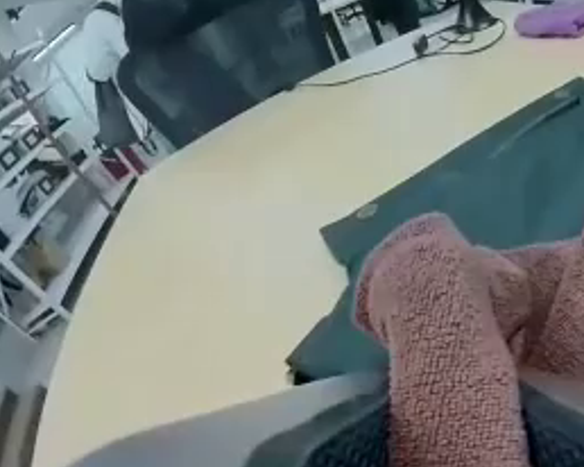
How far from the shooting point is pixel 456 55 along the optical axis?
490mm

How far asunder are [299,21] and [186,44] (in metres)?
0.28

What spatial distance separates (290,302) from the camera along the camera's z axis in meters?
0.29

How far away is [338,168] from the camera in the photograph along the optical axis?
15.96 inches

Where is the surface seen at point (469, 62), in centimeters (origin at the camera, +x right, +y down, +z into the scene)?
(25.9, -27.4, 44.5)

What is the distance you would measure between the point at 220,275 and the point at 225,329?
7.6 centimetres

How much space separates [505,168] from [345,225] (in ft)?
0.48

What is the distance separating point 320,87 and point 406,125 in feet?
1.20

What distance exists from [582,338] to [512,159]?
183mm

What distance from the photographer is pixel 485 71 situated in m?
0.40

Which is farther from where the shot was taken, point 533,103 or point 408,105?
point 408,105

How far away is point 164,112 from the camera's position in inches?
34.92

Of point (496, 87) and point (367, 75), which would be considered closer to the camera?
point (496, 87)

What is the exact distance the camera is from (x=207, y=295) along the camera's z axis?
37.3 cm

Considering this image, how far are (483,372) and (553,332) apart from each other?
4.0 cm

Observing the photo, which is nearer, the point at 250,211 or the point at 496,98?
the point at 496,98

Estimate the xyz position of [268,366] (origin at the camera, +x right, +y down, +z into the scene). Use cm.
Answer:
(-2.1, 9.7, 26.2)

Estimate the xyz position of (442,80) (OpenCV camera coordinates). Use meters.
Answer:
(0.208, -0.230, 0.442)

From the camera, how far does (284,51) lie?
83.7 centimetres

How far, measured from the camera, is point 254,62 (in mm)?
846

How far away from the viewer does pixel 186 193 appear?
0.63m

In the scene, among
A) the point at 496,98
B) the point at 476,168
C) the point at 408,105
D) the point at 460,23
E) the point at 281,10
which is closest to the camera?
the point at 476,168

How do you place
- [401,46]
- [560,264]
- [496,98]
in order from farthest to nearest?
[401,46]
[496,98]
[560,264]
